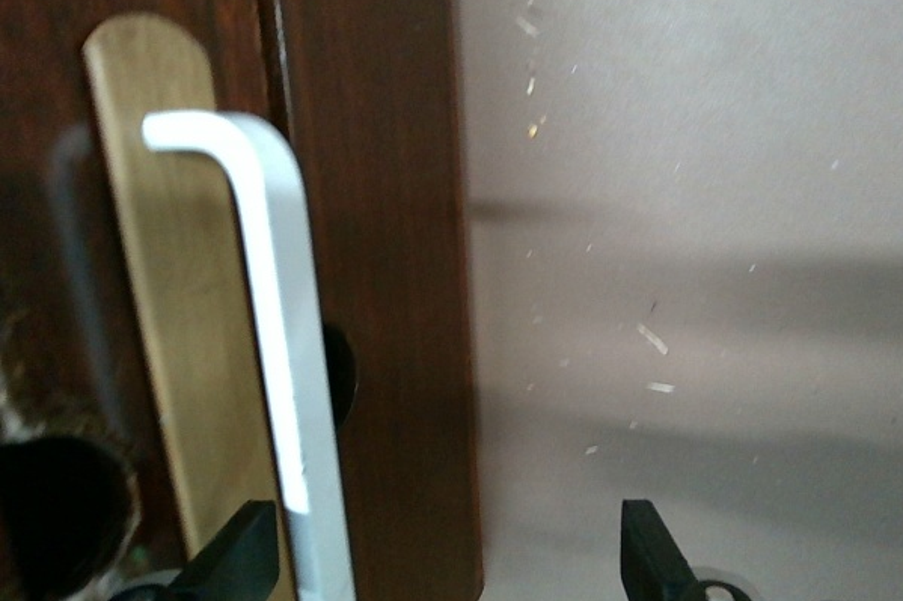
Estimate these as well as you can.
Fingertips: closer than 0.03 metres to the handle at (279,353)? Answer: No.
